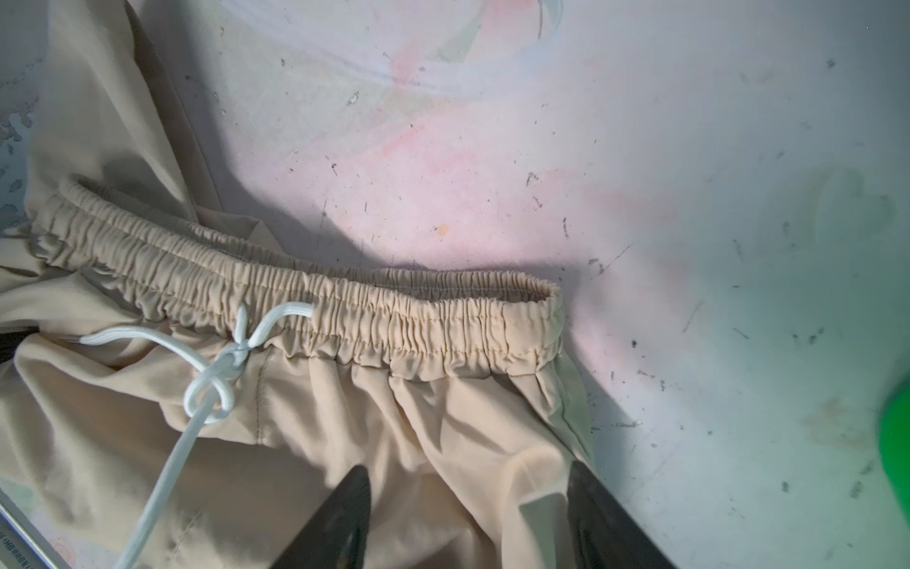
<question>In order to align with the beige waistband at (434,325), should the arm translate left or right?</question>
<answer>From what I can see, left.</answer>
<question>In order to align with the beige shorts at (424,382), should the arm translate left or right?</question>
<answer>From what I can see, left.</answer>
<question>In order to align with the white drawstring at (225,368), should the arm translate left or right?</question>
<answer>From what I can see, left.</answer>
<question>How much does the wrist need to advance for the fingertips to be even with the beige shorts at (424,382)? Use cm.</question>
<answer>About 7.1 centimetres along the axis.</answer>
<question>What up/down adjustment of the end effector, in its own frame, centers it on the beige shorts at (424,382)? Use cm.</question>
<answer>It's 2.8 centimetres down.</answer>
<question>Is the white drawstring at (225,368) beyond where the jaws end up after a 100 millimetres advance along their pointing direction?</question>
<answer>no</answer>
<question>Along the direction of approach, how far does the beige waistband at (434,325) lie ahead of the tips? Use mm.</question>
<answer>Roughly 79 millimetres.</answer>
